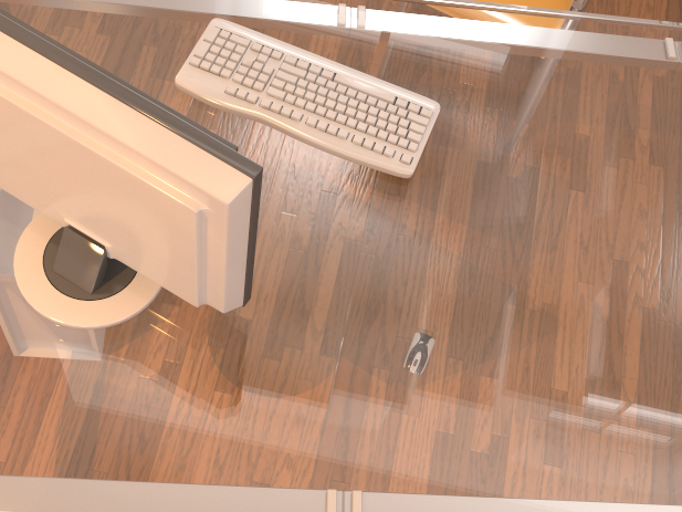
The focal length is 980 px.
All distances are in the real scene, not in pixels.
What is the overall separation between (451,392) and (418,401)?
2.3 inches

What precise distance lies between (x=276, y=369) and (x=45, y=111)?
1.75 ft

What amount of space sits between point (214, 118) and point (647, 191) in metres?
0.81

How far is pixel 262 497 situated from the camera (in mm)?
1465

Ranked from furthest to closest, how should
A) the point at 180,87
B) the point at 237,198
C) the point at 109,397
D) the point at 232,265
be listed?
the point at 180,87 > the point at 109,397 > the point at 232,265 > the point at 237,198

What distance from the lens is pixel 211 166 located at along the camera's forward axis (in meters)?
1.25

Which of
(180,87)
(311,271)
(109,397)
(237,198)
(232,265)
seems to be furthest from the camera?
(180,87)

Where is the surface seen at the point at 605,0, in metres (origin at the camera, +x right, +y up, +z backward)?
(0.84, 0.81, -3.11)

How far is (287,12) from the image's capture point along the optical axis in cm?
193

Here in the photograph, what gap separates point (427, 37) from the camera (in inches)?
76.5

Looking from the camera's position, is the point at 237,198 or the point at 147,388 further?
the point at 147,388

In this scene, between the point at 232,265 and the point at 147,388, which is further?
the point at 147,388

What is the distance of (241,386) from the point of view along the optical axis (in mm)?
1545

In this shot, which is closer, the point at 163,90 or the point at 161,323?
the point at 161,323

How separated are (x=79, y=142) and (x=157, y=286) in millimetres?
351

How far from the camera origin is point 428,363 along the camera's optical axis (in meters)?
1.60

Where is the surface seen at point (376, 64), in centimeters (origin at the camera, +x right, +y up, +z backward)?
(7, 37, -189)

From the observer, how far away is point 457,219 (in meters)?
1.75

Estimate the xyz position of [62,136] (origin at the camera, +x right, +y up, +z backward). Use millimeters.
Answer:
(-374, 160, -1328)

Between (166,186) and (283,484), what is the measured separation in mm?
494

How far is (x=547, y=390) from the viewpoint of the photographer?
1606mm

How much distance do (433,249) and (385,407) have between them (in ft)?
1.02

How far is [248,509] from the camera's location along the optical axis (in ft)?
4.77
